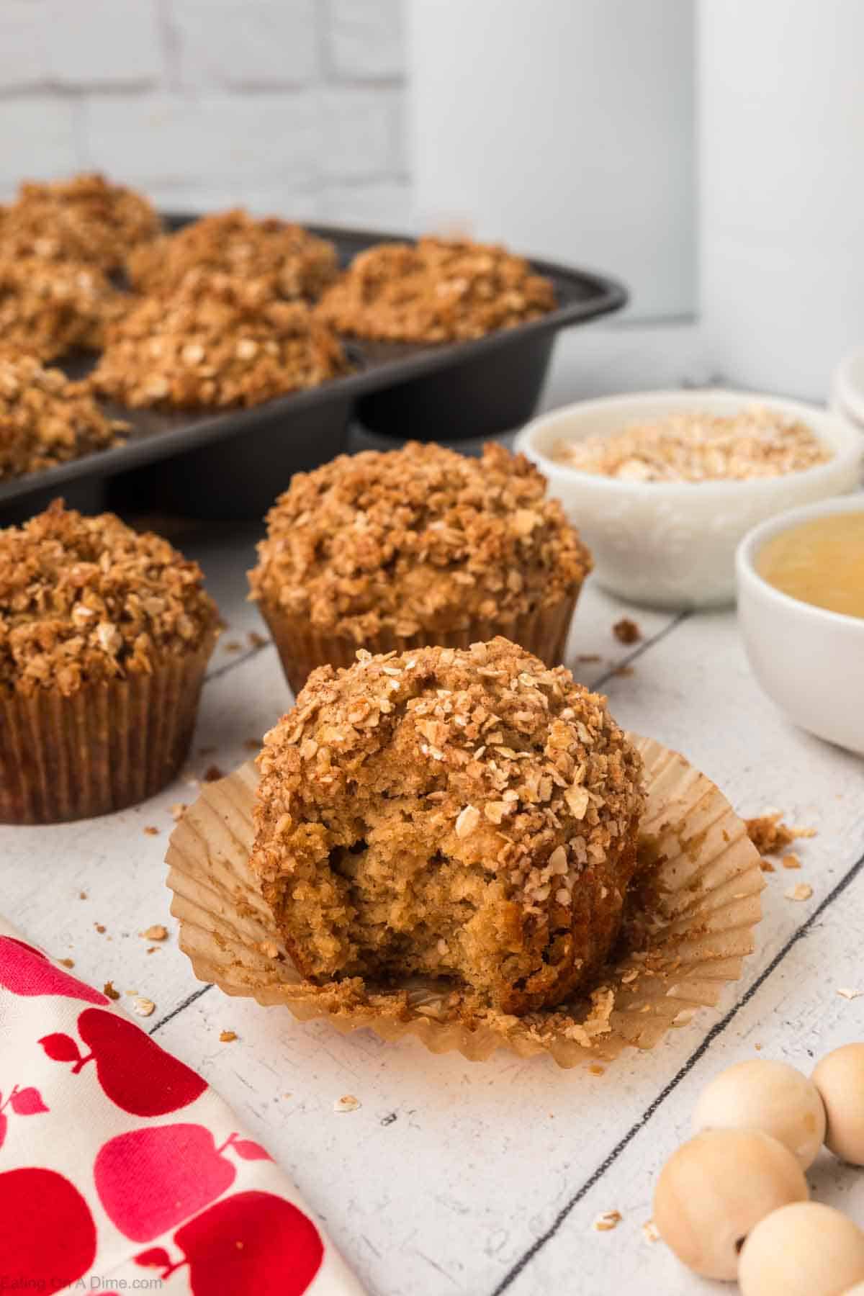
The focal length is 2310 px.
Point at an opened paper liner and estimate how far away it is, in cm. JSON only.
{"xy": [597, 1025], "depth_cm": 42.1}
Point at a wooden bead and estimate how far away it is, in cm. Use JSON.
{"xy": [721, 1195], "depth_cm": 37.4}
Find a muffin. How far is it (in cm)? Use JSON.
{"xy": [450, 824], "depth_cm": 42.8}
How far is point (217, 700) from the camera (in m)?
0.575
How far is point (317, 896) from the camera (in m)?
0.436
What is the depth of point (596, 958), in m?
0.440
